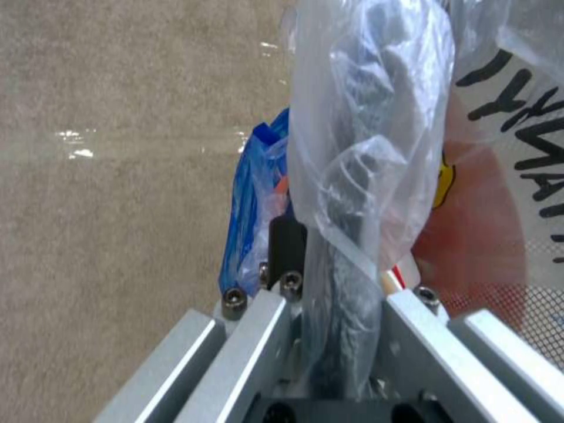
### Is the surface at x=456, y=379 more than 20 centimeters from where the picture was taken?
Nope

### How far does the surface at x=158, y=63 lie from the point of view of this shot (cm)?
52.3 centimeters

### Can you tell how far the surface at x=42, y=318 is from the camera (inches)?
13.9 inches

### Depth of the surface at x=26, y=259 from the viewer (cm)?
36.7 centimeters

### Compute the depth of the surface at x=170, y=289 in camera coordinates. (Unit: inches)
16.0 inches

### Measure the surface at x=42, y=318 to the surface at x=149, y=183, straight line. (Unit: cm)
18.6 centimeters

